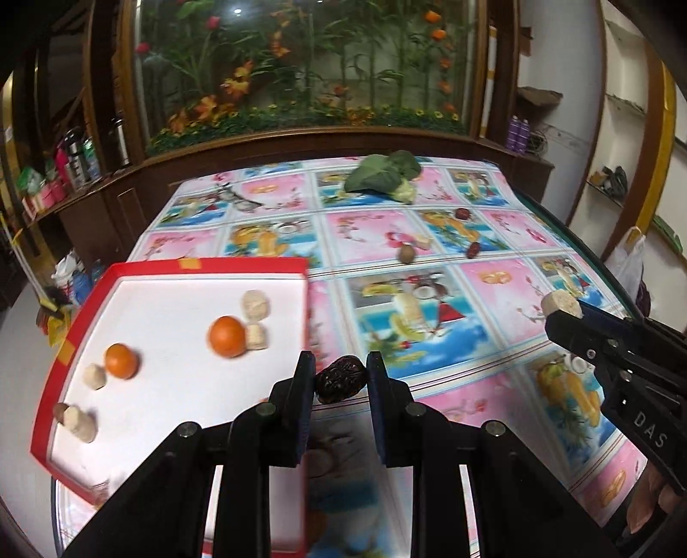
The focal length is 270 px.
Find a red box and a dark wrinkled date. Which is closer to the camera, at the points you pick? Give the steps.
Red box: pixel (129, 268), depth ≈ 24.4 cm
Dark wrinkled date: pixel (342, 379), depth ≈ 11.4 cm
Depths: 11.4 < 24.4
Closer to the camera: dark wrinkled date
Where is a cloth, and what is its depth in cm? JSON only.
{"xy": [494, 301], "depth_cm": 25.5}
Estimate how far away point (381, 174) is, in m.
0.397
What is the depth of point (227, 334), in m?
0.181
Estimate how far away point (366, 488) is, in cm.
13.4
